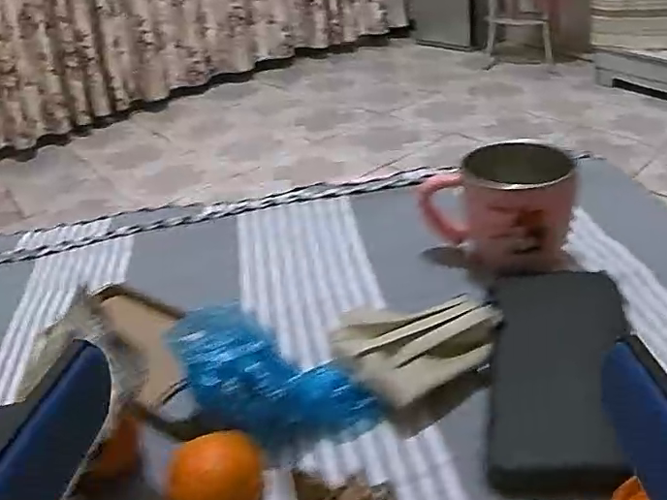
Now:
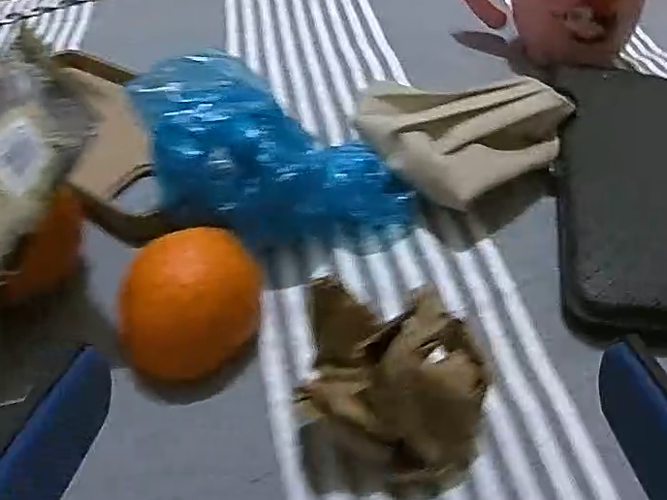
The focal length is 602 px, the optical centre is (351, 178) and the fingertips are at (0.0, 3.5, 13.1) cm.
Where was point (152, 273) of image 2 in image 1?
[189, 464]
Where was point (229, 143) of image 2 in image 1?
[238, 374]
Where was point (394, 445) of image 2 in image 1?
out of view
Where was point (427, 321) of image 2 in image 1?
[356, 491]
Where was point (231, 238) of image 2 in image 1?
[243, 437]
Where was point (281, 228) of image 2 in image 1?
[278, 428]
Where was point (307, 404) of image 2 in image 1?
out of view
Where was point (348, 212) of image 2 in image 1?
[321, 418]
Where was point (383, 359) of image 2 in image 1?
out of view
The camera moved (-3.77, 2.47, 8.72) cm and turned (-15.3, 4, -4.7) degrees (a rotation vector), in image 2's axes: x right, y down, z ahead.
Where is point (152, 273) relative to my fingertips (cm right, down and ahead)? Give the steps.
In image 1: (189, 464)
Lens distortion: too large to triangulate
Depth by eye ≈ 16.2 cm
Right of the camera ≈ -5.6 cm
Down from the camera ≈ 2.7 cm
From the fingertips = (right, down, depth) - fingertips = (-5.6, 2.7, 16.2) - (0.0, 3.5, 13.1) = (-5.6, -0.8, 3.1) cm
Would the fingertips close on that exact spot? no
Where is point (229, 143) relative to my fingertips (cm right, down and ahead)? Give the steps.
In image 1: (238, 374)
Lens distortion: too large to triangulate
Depth by eye ≈ 19.0 cm
Right of the camera = (x - centre x) × depth / focal length = (229 - 351) × 19.0 / 602 = -3.9 cm
Down from the camera = (y - centre y) × depth / focal length = (143 - 178) × 19.0 / 602 = -1.1 cm
From the fingertips = (right, down, depth) - fingertips = (-3.9, -1.1, 19.0) - (0.0, 3.5, 13.1) = (-3.9, -4.6, 5.9) cm
Would the fingertips close on that exact spot? no
